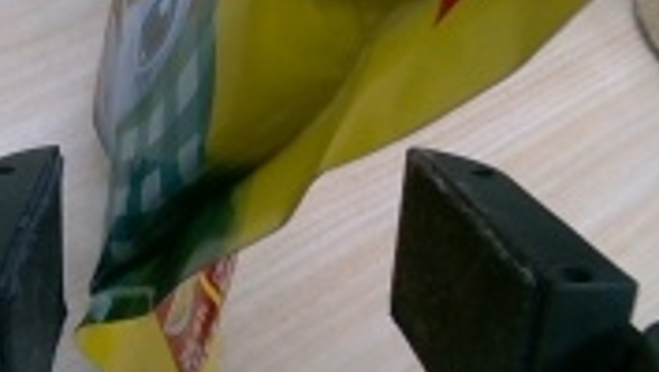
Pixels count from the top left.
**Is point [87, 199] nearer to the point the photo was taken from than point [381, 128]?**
No

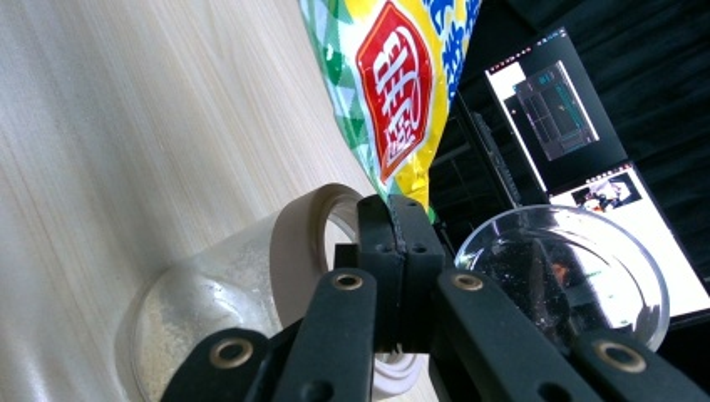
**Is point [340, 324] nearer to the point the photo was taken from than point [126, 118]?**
Yes

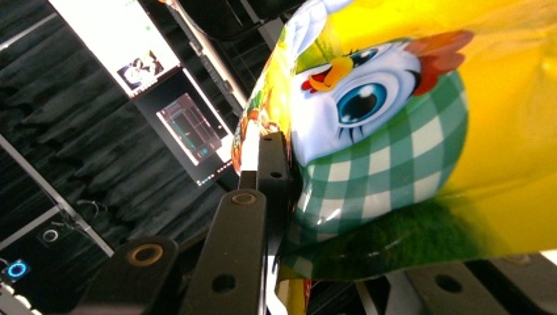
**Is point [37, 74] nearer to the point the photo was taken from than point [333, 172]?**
No

